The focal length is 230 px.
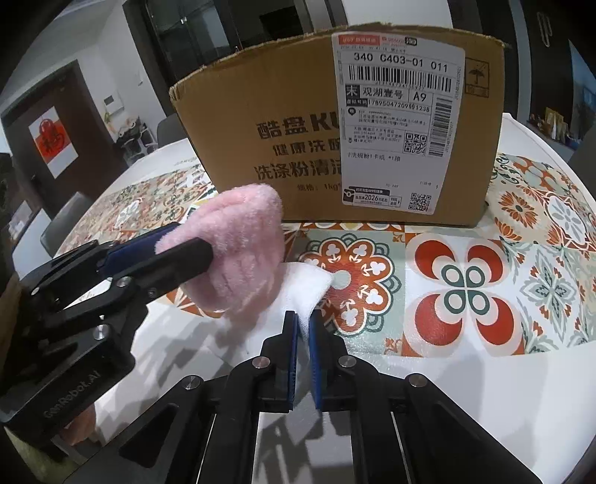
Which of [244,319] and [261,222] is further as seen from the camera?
[244,319]

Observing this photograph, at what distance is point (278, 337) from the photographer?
0.094m

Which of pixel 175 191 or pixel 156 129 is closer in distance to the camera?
pixel 175 191

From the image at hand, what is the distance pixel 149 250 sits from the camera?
0.354ft

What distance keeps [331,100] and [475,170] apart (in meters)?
0.105

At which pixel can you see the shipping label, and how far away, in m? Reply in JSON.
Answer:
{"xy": [400, 119], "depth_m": 0.107}

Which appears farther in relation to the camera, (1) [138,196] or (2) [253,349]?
(1) [138,196]

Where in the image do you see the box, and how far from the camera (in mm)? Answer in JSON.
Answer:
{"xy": [268, 123], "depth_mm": 131}

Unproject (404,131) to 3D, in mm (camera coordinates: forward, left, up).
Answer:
(112, -61, 75)

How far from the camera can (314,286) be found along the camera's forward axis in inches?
5.35

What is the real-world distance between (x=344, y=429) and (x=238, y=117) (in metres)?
0.199

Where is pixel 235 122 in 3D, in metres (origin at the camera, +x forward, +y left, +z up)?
(0.134, 0.045, 0.092)

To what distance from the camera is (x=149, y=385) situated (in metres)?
0.132

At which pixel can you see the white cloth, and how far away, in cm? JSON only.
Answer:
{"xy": [307, 285], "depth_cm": 13.8}

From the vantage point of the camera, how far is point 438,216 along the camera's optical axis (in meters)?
0.155

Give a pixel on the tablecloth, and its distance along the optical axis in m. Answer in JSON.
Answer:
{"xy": [466, 290], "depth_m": 0.124}

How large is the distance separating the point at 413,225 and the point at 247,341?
15.4 centimetres

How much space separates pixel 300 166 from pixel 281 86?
60 mm

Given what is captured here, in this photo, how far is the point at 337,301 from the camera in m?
0.147

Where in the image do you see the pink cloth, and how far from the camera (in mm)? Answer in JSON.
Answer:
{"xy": [244, 253], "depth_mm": 118}

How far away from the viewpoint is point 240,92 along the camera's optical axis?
4.50 inches

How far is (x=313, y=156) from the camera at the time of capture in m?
0.145
